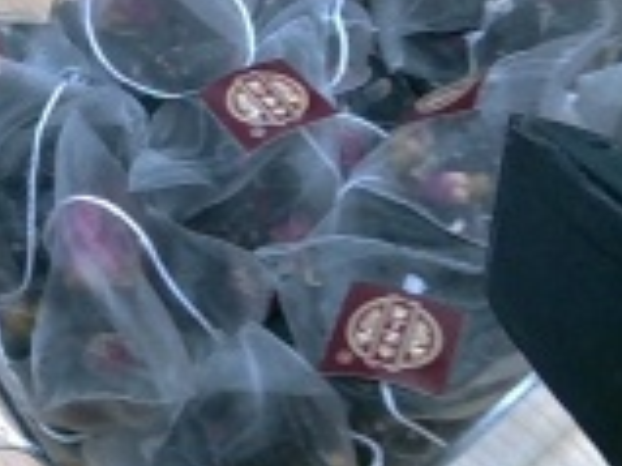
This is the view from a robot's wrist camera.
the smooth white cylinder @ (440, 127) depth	smooth white cylinder not found
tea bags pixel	(252, 240)
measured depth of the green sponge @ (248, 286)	no green sponge in this image
